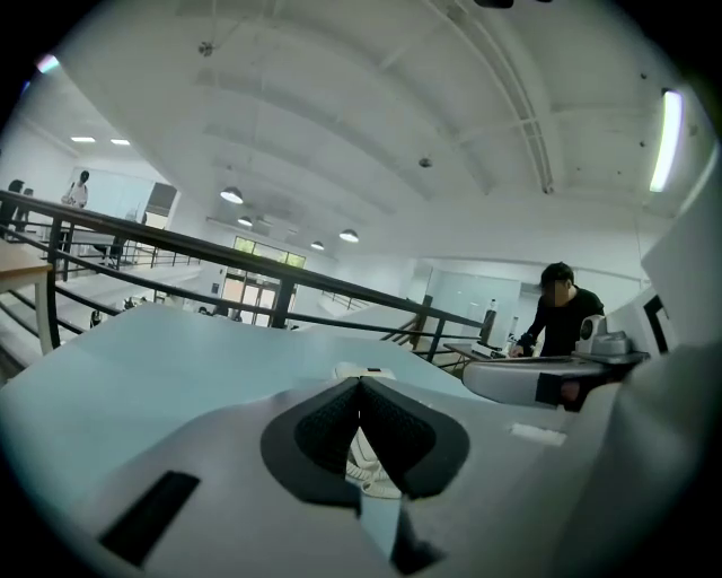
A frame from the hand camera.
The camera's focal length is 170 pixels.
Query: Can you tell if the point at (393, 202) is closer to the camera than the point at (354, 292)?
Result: No.
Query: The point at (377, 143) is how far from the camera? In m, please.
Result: The point at (377, 143) appears at a camera distance of 2.66 metres.
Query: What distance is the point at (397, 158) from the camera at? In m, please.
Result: In camera coordinates, the point at (397, 158) has a depth of 2.90 metres.
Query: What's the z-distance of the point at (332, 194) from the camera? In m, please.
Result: By my estimate, the point at (332, 194) is 4.65 metres from the camera.
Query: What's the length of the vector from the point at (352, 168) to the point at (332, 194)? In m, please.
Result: The estimated distance from the point at (332, 194) to the point at (352, 168) is 1.35 metres.
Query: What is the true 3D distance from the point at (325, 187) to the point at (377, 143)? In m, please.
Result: distance from the point at (325, 187) to the point at (377, 143) is roughly 2.15 metres
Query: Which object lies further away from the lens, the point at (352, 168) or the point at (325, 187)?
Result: Ranking the point at (352, 168) and the point at (325, 187) by depth, the farther comes out as the point at (325, 187).
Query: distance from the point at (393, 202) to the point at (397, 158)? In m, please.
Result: The Euclidean distance from the point at (393, 202) to the point at (397, 158) measures 1.55 metres.
